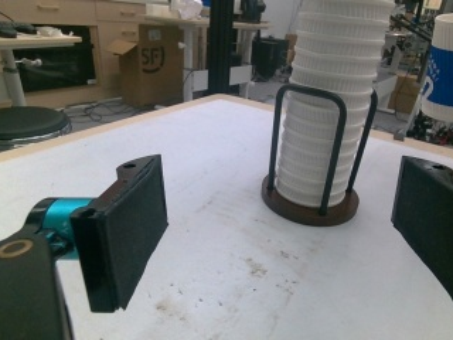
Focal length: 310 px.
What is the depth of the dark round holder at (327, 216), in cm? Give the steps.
Physical size ~ 12.7 cm
Opposite edges: (306, 225), (328, 92)
Apparent size = sqrt((328 - 306)**2 + (225 - 92)**2) = 135 px
Distance = focal length * physical size / apparent size = 310 * 12.7 / 135 = 29.2 cm
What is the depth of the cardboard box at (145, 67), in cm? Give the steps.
Physical size ~ 59.9 cm
Opposite edges: (143, 24), (147, 103)
Apparent size = sqrt((147 - 143)**2 + (103 - 24)**2) = 79 px
Distance = focal length * physical size / apparent size = 310 * 59.9 / 79 = 235.1 cm
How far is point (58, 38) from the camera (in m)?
1.347
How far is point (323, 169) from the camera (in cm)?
29.1
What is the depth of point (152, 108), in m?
2.560
